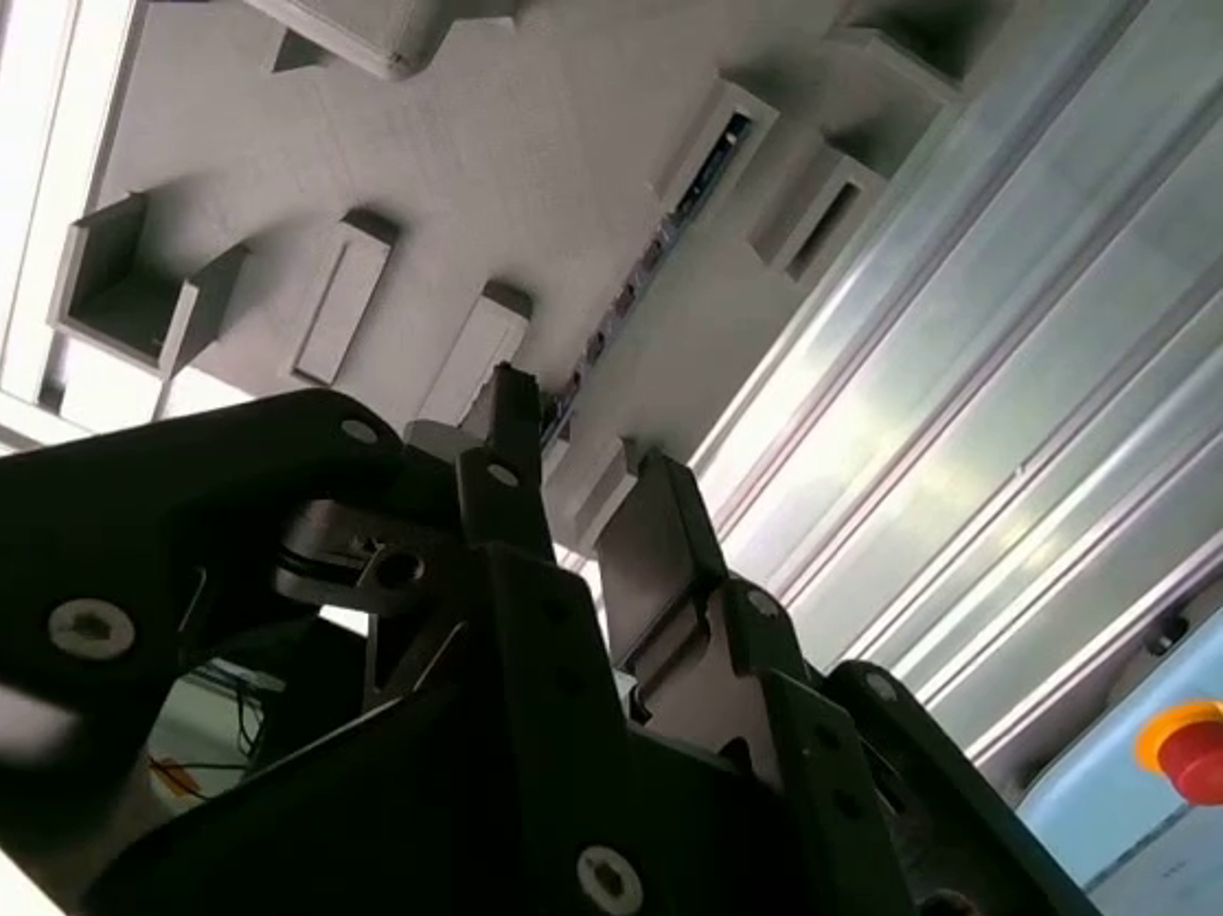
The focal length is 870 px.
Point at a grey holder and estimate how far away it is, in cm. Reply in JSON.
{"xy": [150, 318], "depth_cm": 26.9}
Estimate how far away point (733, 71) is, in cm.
23.9
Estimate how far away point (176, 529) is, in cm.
8.2
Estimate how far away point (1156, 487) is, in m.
0.30
